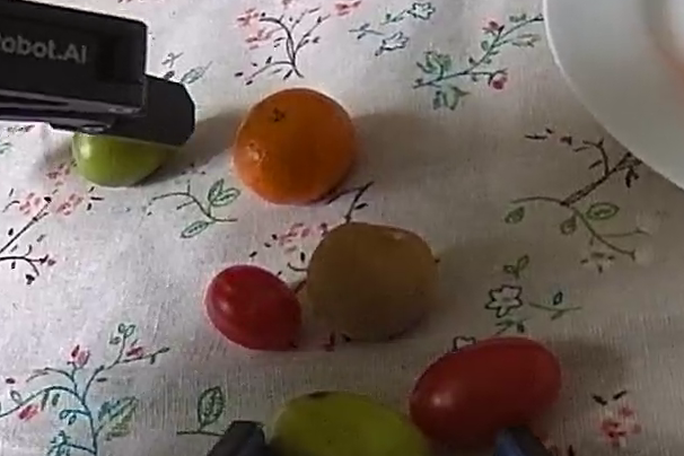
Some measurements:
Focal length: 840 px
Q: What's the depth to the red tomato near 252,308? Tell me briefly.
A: Looks like 19.9 cm.
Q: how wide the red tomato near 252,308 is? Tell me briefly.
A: It measures about 2.4 cm.
